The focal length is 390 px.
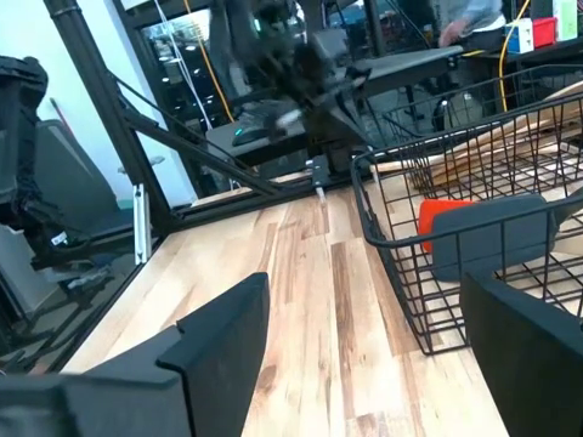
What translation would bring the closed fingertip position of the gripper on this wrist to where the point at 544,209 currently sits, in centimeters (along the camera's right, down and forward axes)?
(15.2, -2.4, 14.5)

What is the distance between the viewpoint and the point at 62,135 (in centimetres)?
242.8

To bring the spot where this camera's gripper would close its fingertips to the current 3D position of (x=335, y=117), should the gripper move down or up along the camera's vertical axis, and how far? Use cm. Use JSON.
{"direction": "up", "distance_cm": 14.9}

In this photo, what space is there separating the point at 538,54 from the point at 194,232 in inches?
87.43

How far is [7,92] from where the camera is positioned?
2.583 ft

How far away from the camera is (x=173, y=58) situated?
11.805 feet

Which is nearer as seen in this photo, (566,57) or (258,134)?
(258,134)

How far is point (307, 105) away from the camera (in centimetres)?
49.7

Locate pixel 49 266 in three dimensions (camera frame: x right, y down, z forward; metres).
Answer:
(-0.479, 0.096, 0.836)

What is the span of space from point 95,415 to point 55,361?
1.713ft

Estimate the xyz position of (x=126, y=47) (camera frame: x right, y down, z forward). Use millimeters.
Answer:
(-1354, -1420, 3407)

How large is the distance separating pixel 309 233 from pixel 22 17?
3.316 meters

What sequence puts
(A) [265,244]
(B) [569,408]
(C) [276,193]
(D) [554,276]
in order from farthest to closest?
(C) [276,193] → (A) [265,244] → (D) [554,276] → (B) [569,408]

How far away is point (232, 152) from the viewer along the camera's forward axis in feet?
3.533

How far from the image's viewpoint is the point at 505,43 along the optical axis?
6.896ft

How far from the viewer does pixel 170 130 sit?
740mm

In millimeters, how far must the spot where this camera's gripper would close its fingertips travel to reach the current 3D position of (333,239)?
448

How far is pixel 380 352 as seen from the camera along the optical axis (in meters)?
0.328

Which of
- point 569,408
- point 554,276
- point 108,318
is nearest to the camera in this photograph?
point 569,408

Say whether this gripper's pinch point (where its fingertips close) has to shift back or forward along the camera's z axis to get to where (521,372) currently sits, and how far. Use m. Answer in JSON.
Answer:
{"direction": "back", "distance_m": 0.034}

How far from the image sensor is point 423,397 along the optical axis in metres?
0.274

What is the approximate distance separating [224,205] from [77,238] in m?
0.329

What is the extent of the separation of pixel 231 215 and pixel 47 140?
1985 millimetres

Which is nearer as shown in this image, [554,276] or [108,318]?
[554,276]

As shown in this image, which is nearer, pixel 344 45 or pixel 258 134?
pixel 344 45

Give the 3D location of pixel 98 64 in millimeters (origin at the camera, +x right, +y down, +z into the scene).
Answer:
(-317, -256, 687)

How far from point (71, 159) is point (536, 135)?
2523mm
